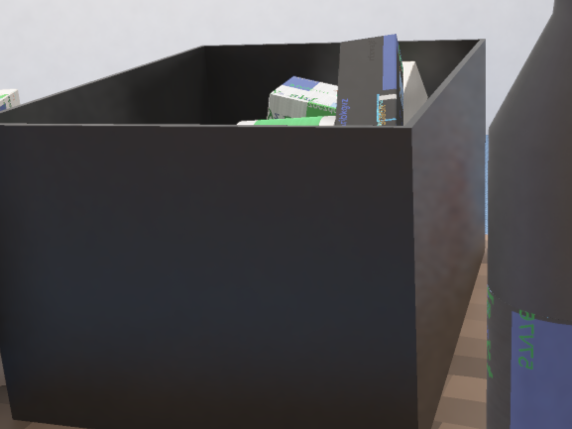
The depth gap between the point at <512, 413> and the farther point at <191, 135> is 10.8cm.
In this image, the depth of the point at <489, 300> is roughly 42.5cm.
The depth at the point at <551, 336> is 39.1cm.
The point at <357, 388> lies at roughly 54.5cm from the camera.
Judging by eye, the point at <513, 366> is 41.1cm from the camera.
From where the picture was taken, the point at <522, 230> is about 38.6cm away.
